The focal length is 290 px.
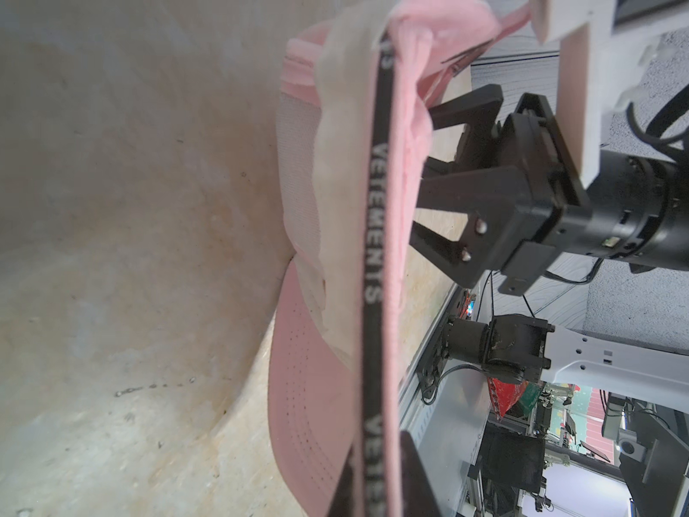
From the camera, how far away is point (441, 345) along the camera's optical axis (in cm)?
42.8

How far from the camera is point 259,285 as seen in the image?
0.637 ft

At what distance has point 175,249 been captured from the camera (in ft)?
0.51

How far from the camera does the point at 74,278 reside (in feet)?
0.42

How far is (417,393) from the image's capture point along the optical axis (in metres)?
0.39

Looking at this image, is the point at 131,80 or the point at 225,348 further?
the point at 225,348

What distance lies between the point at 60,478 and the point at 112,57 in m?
0.16

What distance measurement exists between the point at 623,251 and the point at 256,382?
0.23 metres

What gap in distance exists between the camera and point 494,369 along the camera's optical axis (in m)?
0.38

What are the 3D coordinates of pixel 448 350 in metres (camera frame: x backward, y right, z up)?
(-0.430, 0.164, -0.135)

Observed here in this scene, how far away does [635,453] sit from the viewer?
55.6 cm

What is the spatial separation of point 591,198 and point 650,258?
0.05 m

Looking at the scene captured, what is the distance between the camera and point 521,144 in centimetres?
13.2

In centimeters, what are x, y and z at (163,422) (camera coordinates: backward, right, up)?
(-15.6, -9.3, -8.0)

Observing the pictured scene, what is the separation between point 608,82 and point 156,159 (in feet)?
0.65

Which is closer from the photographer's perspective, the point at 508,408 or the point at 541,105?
the point at 541,105

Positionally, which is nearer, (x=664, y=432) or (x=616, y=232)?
(x=616, y=232)
